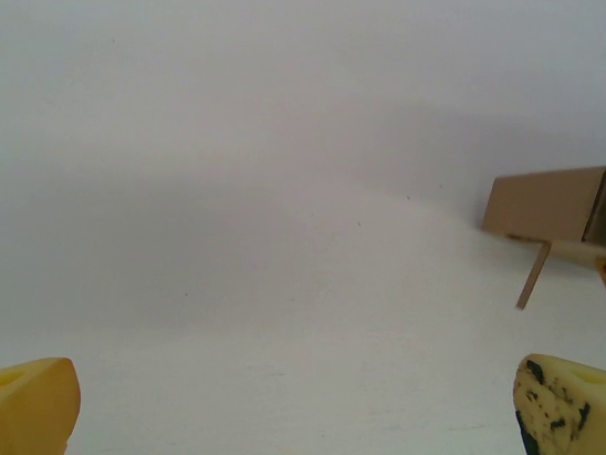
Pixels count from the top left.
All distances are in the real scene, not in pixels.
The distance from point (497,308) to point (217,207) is 20.2 centimeters.
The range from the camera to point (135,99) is 28.4 centimeters.
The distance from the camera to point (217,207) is 27.1 centimeters.
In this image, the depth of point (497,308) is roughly 30.2 centimeters.
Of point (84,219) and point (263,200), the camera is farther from point (263,200).
